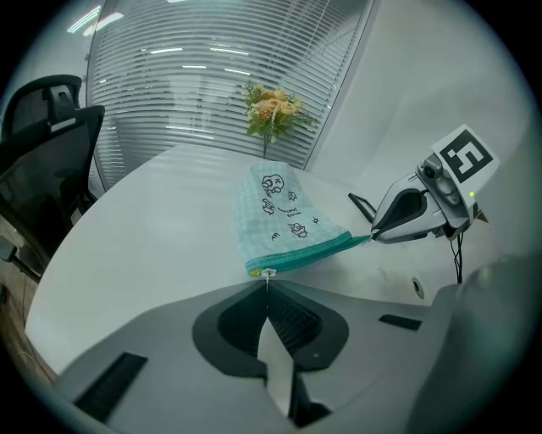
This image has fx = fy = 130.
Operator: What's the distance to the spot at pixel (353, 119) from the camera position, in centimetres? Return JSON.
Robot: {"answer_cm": 39.4}
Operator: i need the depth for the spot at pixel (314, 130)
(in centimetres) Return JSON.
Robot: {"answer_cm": 45.5}
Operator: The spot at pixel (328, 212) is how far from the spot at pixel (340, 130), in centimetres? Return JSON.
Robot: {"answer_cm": 38.8}
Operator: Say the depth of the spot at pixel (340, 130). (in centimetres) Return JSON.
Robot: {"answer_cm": 43.2}
